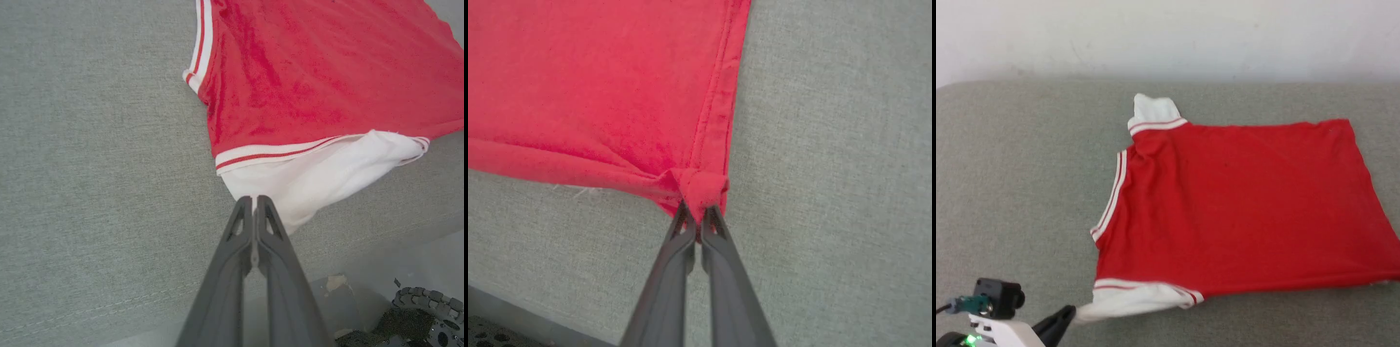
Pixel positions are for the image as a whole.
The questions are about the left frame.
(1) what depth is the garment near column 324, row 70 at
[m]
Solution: From the lens, the garment near column 324, row 70 is about 0.261 m away.
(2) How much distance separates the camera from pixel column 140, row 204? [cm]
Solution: In this image, the depth of pixel column 140, row 204 is roughly 19.7 cm.
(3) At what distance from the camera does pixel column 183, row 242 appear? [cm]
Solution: Pixel column 183, row 242 sits 20.1 cm from the camera.
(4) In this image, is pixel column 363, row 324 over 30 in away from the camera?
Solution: No
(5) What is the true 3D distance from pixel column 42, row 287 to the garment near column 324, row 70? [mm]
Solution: The distance from pixel column 42, row 287 to the garment near column 324, row 70 is 315 mm.
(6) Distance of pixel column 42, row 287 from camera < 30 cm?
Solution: Yes
